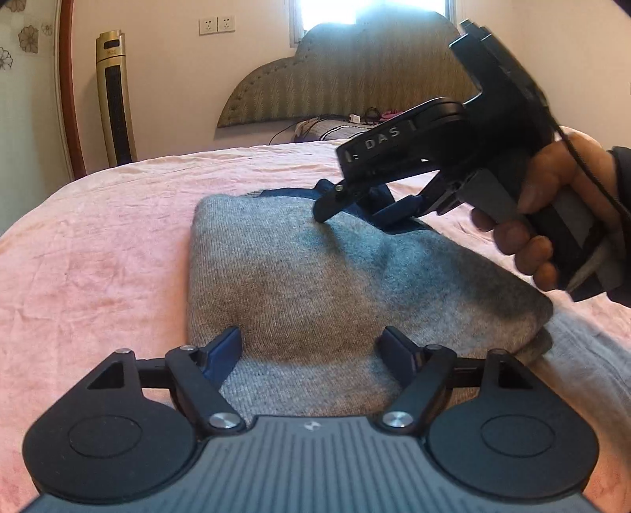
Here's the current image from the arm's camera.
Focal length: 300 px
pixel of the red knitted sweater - Not visible
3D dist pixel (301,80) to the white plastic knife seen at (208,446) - Not in frame
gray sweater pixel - (316,276)
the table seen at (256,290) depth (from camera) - Not found
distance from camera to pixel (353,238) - 208 mm
